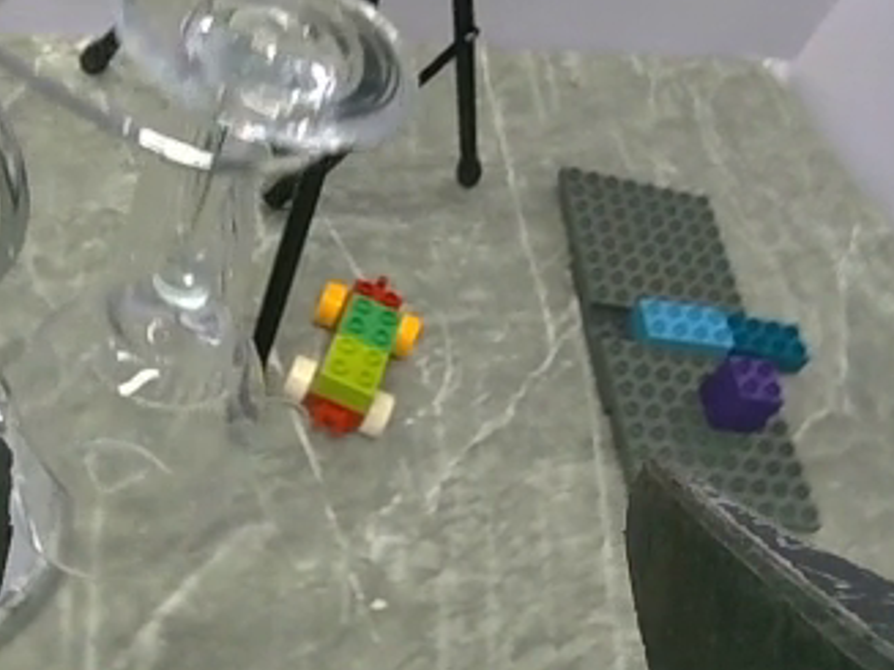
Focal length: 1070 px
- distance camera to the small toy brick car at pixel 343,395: 58.9 cm
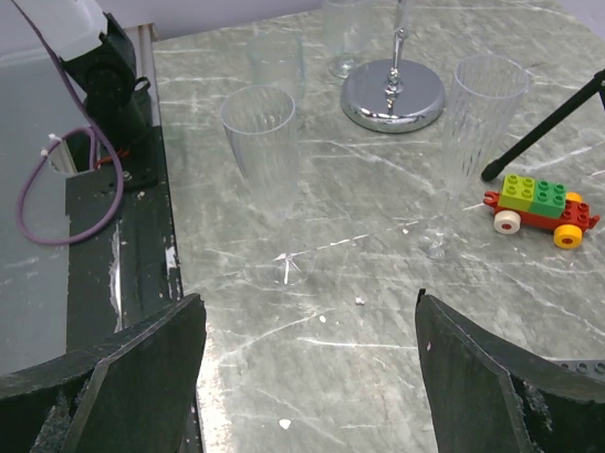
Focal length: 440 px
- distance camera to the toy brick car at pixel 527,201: 45.8 cm
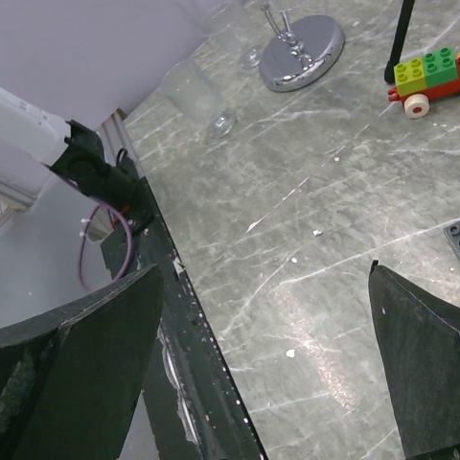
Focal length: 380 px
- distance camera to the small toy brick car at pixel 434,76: 41.2 cm
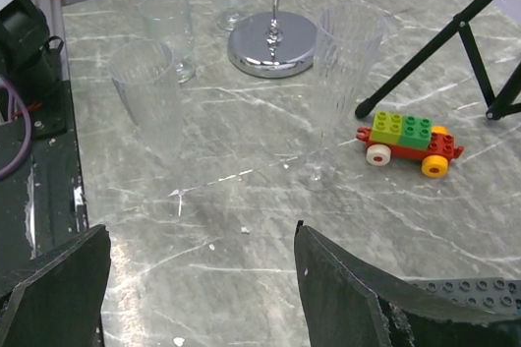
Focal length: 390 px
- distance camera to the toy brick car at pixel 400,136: 44.5 cm
